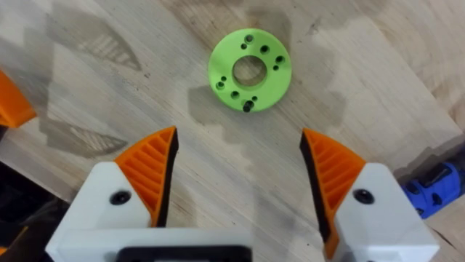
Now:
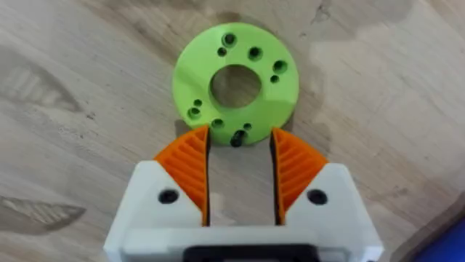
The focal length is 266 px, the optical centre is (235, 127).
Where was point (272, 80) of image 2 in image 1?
[274, 68]
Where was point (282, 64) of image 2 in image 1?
[282, 58]
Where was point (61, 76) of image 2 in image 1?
[133, 45]
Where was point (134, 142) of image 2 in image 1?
[172, 98]
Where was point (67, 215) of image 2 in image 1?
[113, 145]
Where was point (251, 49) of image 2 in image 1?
[262, 47]
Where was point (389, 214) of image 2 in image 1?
hidden
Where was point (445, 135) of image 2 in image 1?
[387, 125]
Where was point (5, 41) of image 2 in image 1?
[101, 15]
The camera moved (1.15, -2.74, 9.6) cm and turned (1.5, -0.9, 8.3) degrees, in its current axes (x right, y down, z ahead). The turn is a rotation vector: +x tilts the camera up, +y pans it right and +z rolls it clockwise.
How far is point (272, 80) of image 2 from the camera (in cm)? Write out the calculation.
Match in image 1: (274, 68)
Lens distortion: small
Without the rotation = (274, 68) rotated by (-1.5, 0.9, -8.3) degrees = (270, 70)
Parallax in y = 70 - 80 = -10 px
Pixels from centre = 70 - 127 = -57 px
Depth = (focal length * move down - pixels from centre * move ahead) / parallax = (266 * (-2.74) - (-57) * 9.6) / (-10) = (-728.84 - (-547.2)) / (-10) = -181.64 / (-10) = 18.2 cm
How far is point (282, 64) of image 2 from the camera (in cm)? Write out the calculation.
Match in image 1: (282, 58)
Lens distortion: small
Without the rotation = (282, 58) rotated by (-1.5, 0.9, -8.3) degrees = (276, 59)
Parallax in x = 276 - 282 = -6 px, too small to triangulate
Estimated depth: about 18.3 cm
